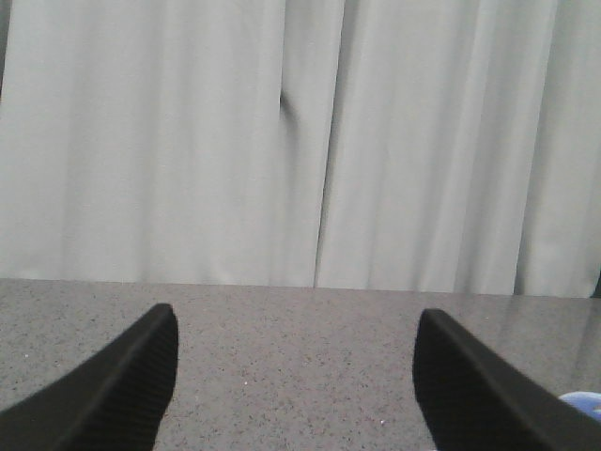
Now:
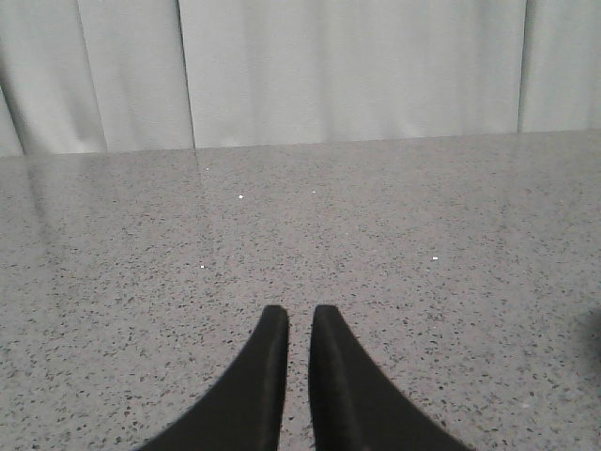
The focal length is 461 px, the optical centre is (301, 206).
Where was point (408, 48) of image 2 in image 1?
[228, 205]
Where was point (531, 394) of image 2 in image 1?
out of view
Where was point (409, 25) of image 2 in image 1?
[230, 187]
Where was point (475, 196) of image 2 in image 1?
[265, 364]
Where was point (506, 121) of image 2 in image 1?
[305, 276]
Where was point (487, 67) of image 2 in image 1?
[292, 230]
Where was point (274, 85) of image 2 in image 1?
[92, 222]
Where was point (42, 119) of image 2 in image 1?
out of view
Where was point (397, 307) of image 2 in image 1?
out of view
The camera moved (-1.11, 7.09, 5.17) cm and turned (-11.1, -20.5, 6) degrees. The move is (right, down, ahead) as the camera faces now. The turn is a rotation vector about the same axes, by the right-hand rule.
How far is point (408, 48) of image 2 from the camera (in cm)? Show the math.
In image 1: (228, 205)
Lens distortion: small
Without the rotation = (228, 205) rotated by (11.1, 20.5, -6) degrees = (391, 112)
Shift in y = 112 − 48 = 64 px
Pixels from centre = 112 − 206 = -94 px
Depth = (focal length × move down − pixels from centre × move ahead) ÷ shift = (461 × 7.09 − (-94) × 5.17) ÷ 64 = (3268.49 − (-485.98)) ÷ 64 = 3754.47 ÷ 64 = 58.7 cm
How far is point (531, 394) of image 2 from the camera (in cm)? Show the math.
In image 1: out of view, so can't triangulate
Estimated depth ≈ 21.1 cm
